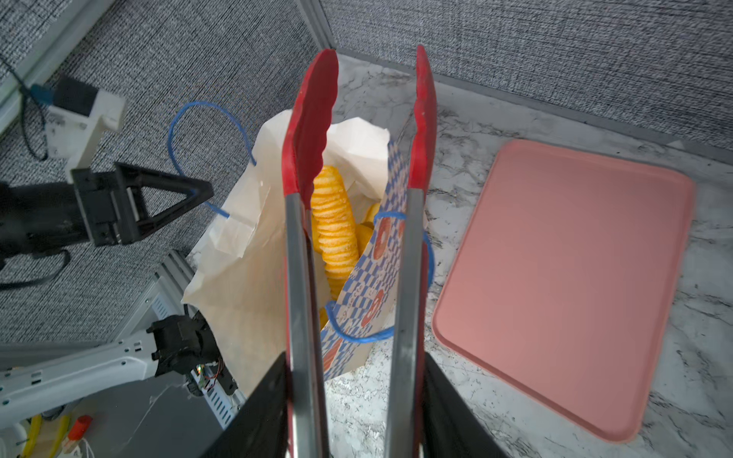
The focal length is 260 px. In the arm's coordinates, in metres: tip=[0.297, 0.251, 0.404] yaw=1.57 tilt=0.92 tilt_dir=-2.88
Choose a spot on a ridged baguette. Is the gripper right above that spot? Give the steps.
Ridged baguette: at (333, 221)
Spot straight below the gripper: (353, 366)
Offset right in the image ~ -0.096 m
Offset up in the image ~ 0.150 m
Image right, in the arm's axes = (cos(yaw), sin(yaw)) = (cos(1.57), sin(1.57)) = (0.001, 1.000)
Image up, in the arm's axes = (-sin(yaw), cos(yaw)) = (-1.000, 0.001)
Move = offset right * image right + offset up * image up = -0.096 * (0.001, 1.000) + 0.150 * (-1.000, 0.001) = (-0.150, -0.096) m
New position = tip + move = (0.297, 0.251) + (-0.150, -0.096) = (0.147, 0.155) m
Distance to move = sqrt((-0.150)**2 + (-0.096)**2) = 0.178 m
Lined up (within 0.02 m)? 0.178 >= 0.02, so no
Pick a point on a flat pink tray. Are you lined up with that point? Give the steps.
Flat pink tray: at (556, 278)
Spot straight below the gripper: (353, 366)
Offset right in the image ~ 0.209 m
Offset up in the image ~ 0.090 m
Image right, in the arm's axes = (cos(yaw), sin(yaw)) = (cos(1.57), sin(1.57)) = (0.001, 1.000)
Image up, in the arm's axes = (-sin(yaw), cos(yaw)) = (-1.000, 0.001)
Move = offset right * image right + offset up * image up = 0.209 * (0.001, 1.000) + 0.090 * (-1.000, 0.001) = (-0.090, 0.209) m
New position = tip + move = (0.297, 0.251) + (-0.090, 0.209) = (0.207, 0.460) m
Distance to move = sqrt((-0.090)**2 + 0.209**2) = 0.228 m
Lined up (within 0.02 m)? 0.228 >= 0.02, so no
